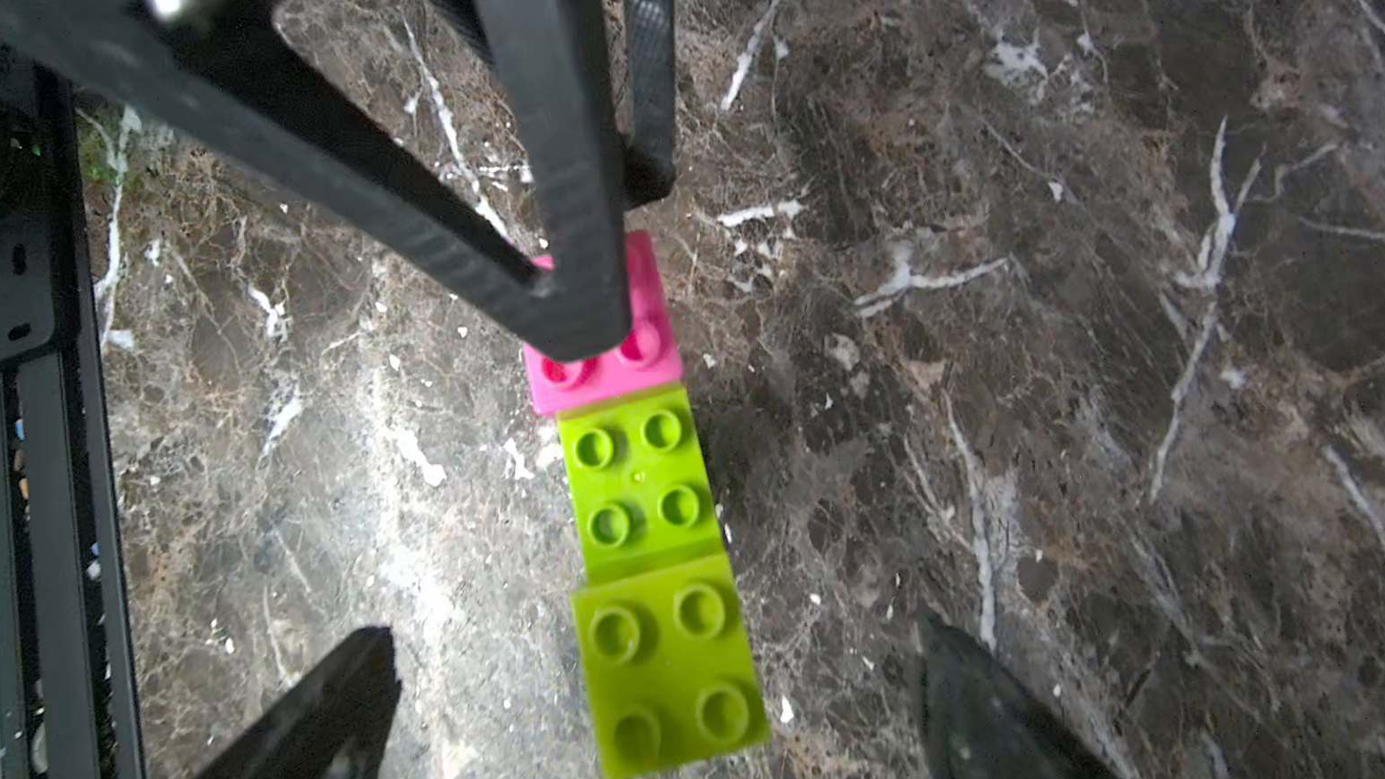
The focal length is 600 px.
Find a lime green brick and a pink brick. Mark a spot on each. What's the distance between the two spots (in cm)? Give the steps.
Lime green brick: at (666, 654), depth ≈ 10.9 cm
Pink brick: at (642, 365), depth ≈ 11.9 cm
Difference in the image plane ≈ 4.9 cm
Depth difference = 11.9 − 10.9 = 1.0 cm
Distance = √(difference in the image plane² + depth difference²) = √(4.9² + 1.0²) = 5.0 cm
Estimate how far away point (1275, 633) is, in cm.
23.2
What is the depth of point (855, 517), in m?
0.250
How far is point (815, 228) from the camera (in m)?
0.279
